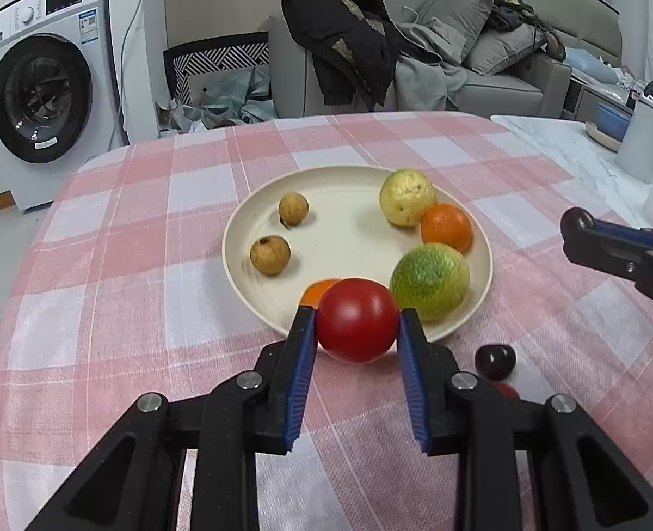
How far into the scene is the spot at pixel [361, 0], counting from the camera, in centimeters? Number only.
83.5
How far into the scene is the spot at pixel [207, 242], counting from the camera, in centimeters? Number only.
26.8
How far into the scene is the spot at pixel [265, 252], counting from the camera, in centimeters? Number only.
22.3
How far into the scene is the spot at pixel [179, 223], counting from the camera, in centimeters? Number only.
28.5
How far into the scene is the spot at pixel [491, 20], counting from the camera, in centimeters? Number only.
107.9
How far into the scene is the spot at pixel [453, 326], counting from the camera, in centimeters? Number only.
18.1
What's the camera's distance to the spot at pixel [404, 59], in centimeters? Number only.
95.0
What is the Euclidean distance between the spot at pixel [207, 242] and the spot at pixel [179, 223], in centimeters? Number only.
4.3
